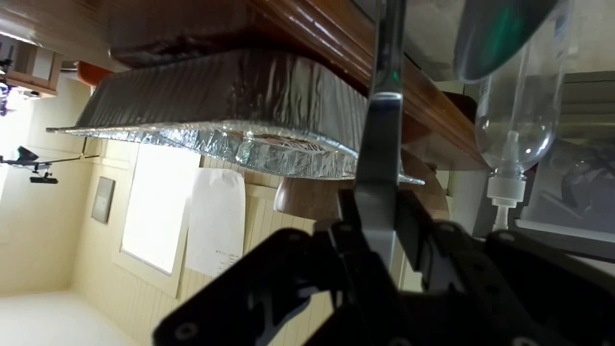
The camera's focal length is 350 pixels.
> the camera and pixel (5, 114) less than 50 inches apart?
no
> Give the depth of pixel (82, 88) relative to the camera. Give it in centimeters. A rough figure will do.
Its depth is about 343 centimeters.
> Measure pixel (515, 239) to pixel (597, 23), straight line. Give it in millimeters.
I get 448 millimeters.
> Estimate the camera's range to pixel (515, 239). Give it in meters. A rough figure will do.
About 0.12 meters.
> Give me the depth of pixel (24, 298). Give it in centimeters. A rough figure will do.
I'd say 332 centimeters.
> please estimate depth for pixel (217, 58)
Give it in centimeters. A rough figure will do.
About 24 centimeters.
